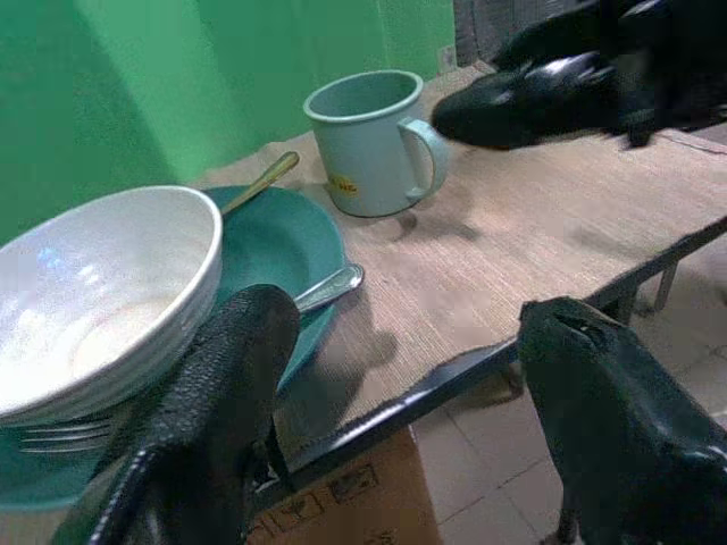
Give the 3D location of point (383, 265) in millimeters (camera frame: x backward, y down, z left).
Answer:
(-280, -5, -10)

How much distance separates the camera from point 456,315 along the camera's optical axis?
0.24 meters

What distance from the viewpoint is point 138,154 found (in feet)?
1.33

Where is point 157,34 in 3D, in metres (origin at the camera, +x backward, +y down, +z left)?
(-0.365, -0.191, 0.168)

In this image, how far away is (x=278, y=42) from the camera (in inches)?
16.04

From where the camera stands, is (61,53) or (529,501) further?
(529,501)

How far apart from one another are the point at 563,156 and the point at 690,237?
0.350ft

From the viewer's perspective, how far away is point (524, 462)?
0.81 metres

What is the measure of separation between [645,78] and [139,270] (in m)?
0.26

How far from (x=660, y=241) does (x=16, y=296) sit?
0.35m

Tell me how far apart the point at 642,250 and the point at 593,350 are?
0.21 metres

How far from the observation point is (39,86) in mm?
350

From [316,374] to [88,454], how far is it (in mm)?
106

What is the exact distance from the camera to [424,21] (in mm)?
456

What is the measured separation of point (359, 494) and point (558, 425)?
1.602 feet

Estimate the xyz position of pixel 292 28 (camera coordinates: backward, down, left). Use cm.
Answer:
(-40.6, -21.7, 6.6)

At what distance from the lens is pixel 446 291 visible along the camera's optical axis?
0.832ft

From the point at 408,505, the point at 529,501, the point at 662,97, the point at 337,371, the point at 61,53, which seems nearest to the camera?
the point at 662,97

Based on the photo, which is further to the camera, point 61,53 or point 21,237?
point 61,53

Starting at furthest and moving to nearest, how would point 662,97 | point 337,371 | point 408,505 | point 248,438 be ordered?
point 408,505 → point 337,371 → point 662,97 → point 248,438

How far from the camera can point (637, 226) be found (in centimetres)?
26.3

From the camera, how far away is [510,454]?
82.4cm

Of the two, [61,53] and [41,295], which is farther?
[61,53]
